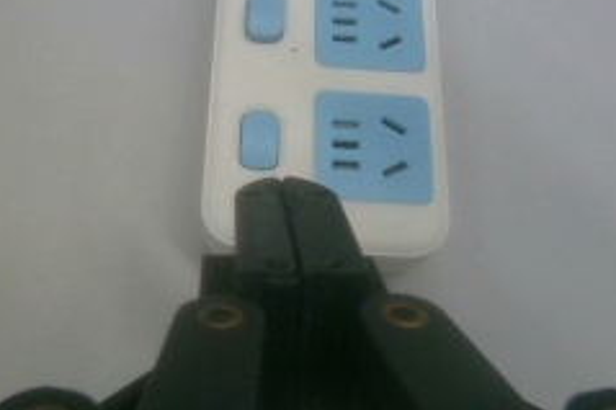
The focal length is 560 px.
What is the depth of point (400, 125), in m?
0.17
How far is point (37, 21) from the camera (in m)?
0.21
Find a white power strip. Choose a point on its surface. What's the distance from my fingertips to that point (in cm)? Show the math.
Where the fingertips would meet: pixel (275, 218), depth ~ 11.2 cm
White power strip: pixel (326, 94), depth ~ 16.9 cm
Ahead = object depth - fingertip depth = 16.9 - 11.2 = 5.7 cm
Right of the fingertips ~ 2.0 cm
Down from the fingertips ~ -3.4 cm
Straight-line distance = sqrt(ahead**2 + right**2 + down**2) = sqrt(5.7**2 + 2.0**2 + (-3.4)**2) = 6.9 cm
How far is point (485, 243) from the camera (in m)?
0.19
